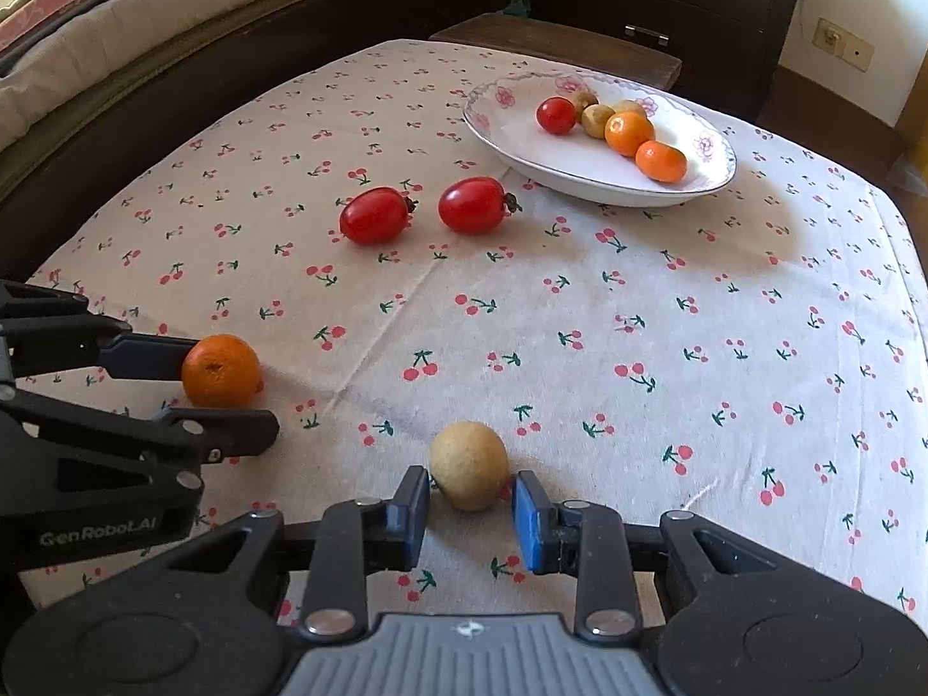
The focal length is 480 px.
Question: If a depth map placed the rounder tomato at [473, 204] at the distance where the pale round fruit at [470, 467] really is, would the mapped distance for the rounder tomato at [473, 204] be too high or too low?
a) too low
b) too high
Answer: a) too low

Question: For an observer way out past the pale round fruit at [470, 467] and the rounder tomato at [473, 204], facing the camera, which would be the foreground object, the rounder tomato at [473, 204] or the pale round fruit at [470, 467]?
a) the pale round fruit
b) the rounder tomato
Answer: b) the rounder tomato

